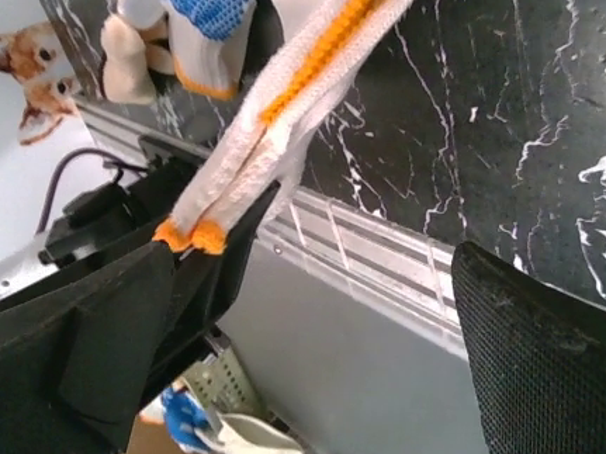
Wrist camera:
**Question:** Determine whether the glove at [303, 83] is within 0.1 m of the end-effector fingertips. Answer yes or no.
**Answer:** Yes.

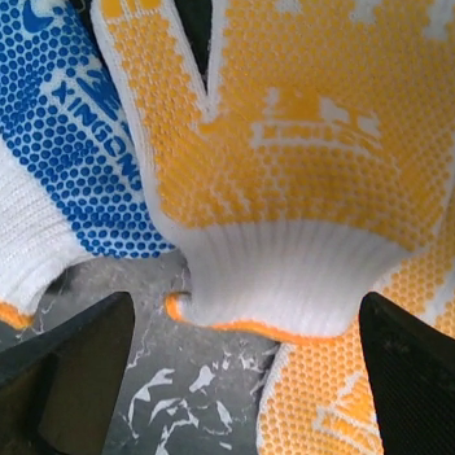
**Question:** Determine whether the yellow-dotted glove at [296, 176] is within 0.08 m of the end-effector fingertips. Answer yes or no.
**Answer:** Yes.

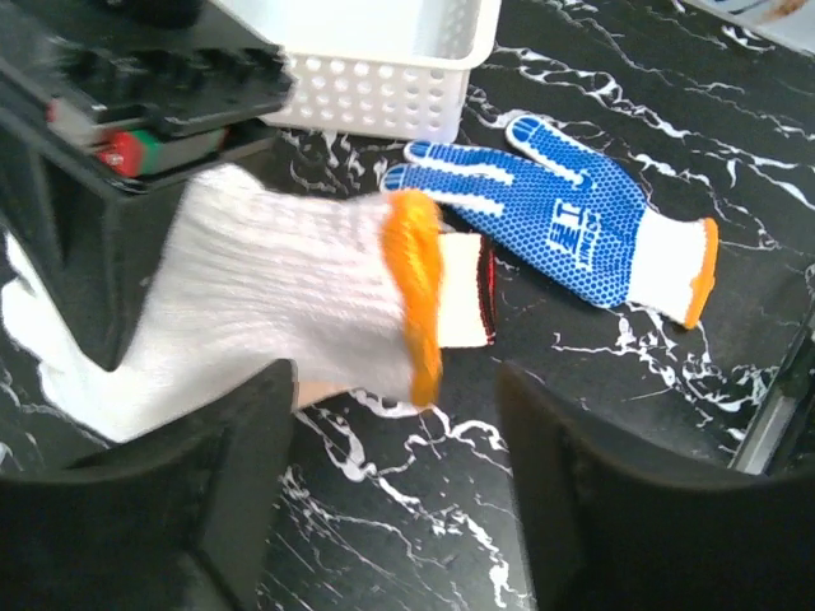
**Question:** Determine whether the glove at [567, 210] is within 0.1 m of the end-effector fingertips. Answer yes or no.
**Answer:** No.

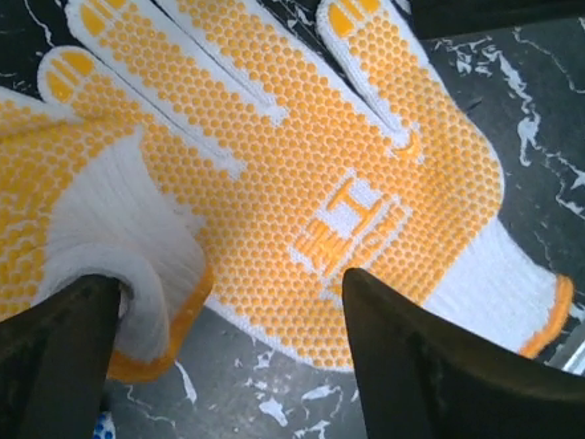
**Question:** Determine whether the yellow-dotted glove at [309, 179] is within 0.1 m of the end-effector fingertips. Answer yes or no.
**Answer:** Yes.

